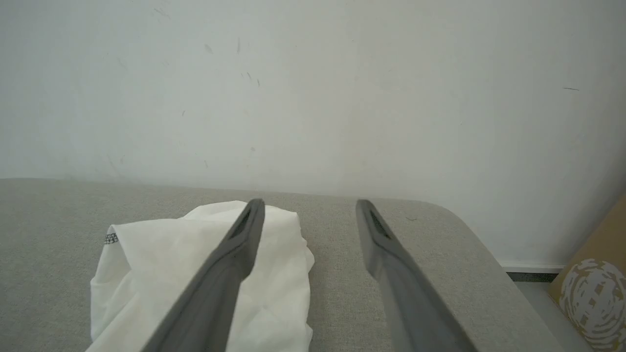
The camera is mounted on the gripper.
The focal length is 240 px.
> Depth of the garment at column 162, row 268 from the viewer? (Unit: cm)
18.4 centimetres.
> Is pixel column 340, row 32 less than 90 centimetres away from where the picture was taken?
Yes.
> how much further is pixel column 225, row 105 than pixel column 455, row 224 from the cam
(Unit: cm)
8.9 centimetres.
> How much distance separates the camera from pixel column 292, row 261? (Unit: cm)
25.1 centimetres.
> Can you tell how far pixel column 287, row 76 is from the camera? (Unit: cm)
48.6 centimetres.
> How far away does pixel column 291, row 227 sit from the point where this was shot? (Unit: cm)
25.7 centimetres.
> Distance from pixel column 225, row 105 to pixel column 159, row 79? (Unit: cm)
14.9 centimetres.
